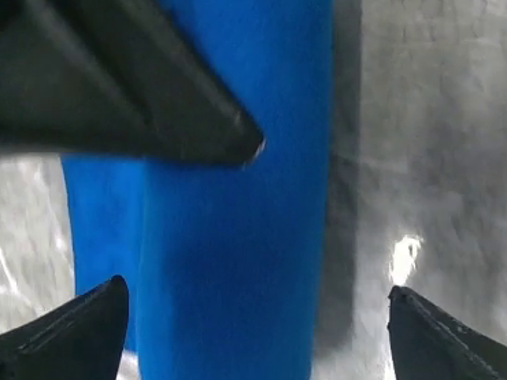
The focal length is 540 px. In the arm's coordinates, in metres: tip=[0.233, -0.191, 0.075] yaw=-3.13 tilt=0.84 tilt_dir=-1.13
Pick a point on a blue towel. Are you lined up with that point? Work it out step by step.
Blue towel: pixel (228, 239)
Going straight down, the gripper lands at: (293, 278)
Error right in the image ~ -0.016 m
Error up in the image ~ 0.013 m
Image right, in the arm's axes = (cos(yaw), sin(yaw)) = (cos(-3.13), sin(-3.13)) = (-1.000, -0.012)
Image up, in the arm's axes = (-sin(yaw), cos(yaw)) = (0.012, -1.000)
Move = error right * image right + error up * image up = -0.016 * (-1.000, -0.012) + 0.013 * (0.012, -1.000) = (0.016, -0.013) m
Target = tip + move = (0.233, -0.191) + (0.016, -0.013) = (0.249, -0.204) m
Length of the move = sqrt(0.016**2 + (-0.013)**2) = 0.021 m
Lined up (within 0.02 m)? 0.021 >= 0.02, so no
